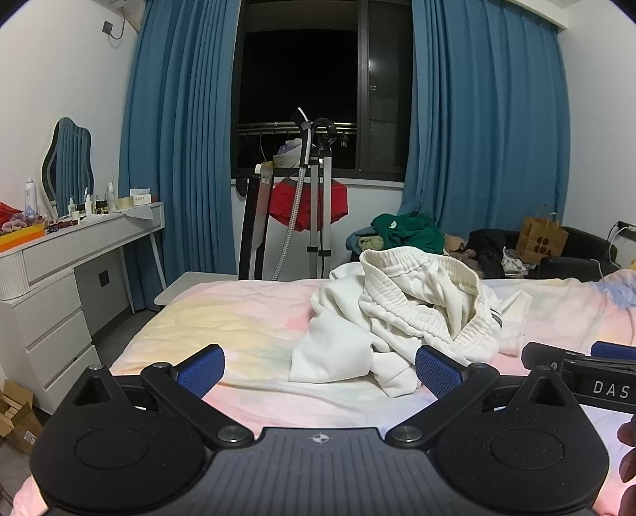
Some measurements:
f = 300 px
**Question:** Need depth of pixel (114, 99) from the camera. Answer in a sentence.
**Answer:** The camera sees pixel (114, 99) at a depth of 130.1cm.

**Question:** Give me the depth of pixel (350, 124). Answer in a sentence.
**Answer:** Pixel (350, 124) appears at a camera distance of 172.7cm.

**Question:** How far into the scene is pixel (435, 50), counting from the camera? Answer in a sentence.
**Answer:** From the viewpoint of this photo, pixel (435, 50) is 129.5cm away.

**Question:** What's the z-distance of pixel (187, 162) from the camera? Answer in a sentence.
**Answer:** The range from the camera to pixel (187, 162) is 160.1cm.

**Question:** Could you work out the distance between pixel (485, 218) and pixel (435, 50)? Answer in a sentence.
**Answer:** A string stretched from pixel (485, 218) to pixel (435, 50) would measure 113.4cm.

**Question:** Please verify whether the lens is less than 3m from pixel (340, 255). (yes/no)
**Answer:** Yes

